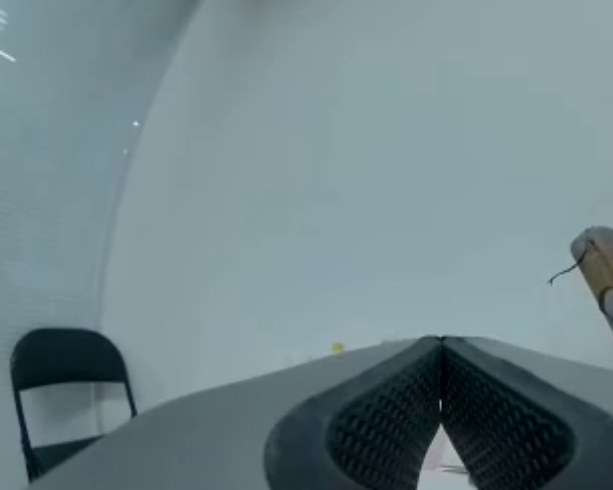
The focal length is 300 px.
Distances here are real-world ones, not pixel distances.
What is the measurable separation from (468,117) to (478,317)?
52.0 cm

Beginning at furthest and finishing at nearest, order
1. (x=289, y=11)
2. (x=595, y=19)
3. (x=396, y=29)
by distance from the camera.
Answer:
1. (x=289, y=11)
2. (x=396, y=29)
3. (x=595, y=19)

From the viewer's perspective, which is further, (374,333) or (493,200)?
(374,333)

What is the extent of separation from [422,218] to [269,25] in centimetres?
133.8

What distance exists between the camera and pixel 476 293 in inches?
24.45

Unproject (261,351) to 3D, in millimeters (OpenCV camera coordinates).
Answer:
(-153, 336, 1021)

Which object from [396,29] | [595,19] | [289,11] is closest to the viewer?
[595,19]

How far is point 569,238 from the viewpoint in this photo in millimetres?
488

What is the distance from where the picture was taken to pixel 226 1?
4.638ft

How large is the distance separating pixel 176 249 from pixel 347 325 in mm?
935

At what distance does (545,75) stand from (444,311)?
2.232ft

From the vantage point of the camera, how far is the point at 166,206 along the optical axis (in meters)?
1.427

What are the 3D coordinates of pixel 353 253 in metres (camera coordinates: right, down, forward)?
(0.127, 0.024, 0.850)

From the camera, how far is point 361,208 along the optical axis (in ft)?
2.794

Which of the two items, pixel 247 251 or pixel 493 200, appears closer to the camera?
pixel 493 200

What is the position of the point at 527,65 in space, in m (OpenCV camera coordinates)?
(0.556, -0.483, 0.568)

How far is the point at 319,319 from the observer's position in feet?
2.938

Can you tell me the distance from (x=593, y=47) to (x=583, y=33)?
2.41 inches

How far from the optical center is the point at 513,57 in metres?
0.594

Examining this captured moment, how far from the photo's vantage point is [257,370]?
1.022 meters

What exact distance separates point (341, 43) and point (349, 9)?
0.202 metres

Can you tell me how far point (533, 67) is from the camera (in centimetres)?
55.6
